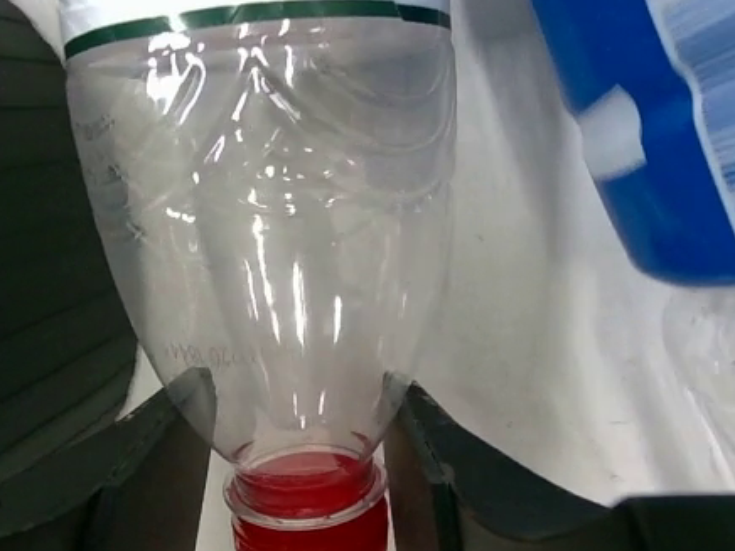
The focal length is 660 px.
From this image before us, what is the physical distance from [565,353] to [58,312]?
0.386ft

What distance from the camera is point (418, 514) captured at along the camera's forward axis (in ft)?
0.333

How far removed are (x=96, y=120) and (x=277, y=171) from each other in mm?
27

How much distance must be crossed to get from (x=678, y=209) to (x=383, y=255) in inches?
1.56

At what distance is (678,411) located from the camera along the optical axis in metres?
0.137

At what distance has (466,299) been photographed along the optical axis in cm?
14.9

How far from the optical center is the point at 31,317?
14.6 centimetres

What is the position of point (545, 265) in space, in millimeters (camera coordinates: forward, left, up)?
(140, -37, 2)

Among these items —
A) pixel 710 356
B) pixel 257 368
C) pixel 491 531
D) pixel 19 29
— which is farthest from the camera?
pixel 19 29

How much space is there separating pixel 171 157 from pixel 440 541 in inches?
2.43

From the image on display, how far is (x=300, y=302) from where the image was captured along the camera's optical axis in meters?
0.095

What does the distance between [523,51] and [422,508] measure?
8.8 centimetres

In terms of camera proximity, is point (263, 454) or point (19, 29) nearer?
point (263, 454)

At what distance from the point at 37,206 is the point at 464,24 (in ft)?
0.335

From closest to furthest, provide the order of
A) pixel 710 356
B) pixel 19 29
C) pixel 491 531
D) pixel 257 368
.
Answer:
pixel 491 531, pixel 257 368, pixel 710 356, pixel 19 29

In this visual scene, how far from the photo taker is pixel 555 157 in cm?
13.4

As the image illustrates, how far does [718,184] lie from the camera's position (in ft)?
0.245

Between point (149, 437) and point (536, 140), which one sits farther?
point (536, 140)

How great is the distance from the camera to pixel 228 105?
0.086m

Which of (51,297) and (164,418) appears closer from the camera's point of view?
(164,418)

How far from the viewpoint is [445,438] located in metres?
0.101

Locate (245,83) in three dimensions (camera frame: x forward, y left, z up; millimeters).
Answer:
(86, 16, 25)

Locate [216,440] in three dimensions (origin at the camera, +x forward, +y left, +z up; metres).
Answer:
(0.105, 0.025, -0.027)
